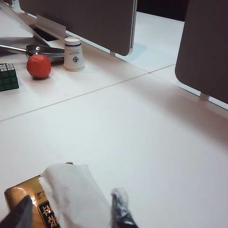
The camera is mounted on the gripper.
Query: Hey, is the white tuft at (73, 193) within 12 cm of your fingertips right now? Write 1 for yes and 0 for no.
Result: 0
